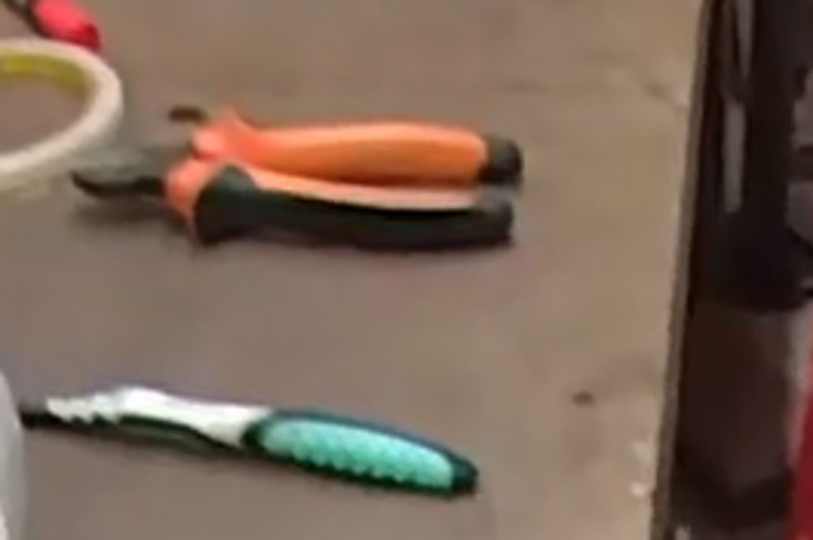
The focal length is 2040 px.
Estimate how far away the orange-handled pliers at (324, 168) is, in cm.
70.2
